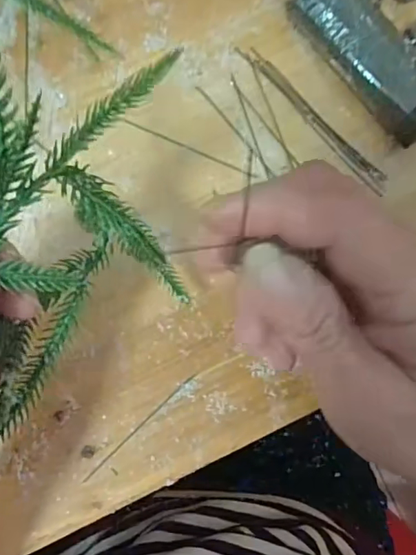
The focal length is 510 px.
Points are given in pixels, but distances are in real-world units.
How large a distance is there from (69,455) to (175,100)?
0.205 meters

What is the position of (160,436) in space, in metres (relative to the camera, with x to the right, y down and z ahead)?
(-0.026, 0.088, 0.274)

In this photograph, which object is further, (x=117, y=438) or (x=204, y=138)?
(x=204, y=138)

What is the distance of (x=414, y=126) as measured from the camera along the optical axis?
0.296 meters

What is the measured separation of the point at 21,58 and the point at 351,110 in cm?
18.8

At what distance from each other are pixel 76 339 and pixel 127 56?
0.159 metres

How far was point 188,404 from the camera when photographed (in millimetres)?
279

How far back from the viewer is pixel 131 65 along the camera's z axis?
295 millimetres

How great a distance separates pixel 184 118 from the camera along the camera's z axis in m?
0.298

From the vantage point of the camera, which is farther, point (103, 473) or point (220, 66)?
point (220, 66)

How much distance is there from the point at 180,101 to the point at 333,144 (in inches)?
3.62

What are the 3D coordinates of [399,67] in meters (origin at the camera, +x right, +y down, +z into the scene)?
(0.102, -0.112, 0.293)

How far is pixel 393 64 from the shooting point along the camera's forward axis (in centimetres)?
29.2

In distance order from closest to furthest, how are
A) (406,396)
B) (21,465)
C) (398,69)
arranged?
(406,396) → (21,465) → (398,69)

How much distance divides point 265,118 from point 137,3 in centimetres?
9.6

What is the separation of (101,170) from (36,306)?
0.136m

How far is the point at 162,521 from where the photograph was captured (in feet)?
1.154

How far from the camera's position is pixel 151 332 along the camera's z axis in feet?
0.916

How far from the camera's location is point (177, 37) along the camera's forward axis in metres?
0.301

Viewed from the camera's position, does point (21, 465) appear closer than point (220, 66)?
Yes

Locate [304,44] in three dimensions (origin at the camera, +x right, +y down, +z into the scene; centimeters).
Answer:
(5.5, -13.3, 31.3)

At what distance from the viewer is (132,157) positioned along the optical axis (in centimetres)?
29.0

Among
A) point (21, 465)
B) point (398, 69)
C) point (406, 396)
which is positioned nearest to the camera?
point (406, 396)
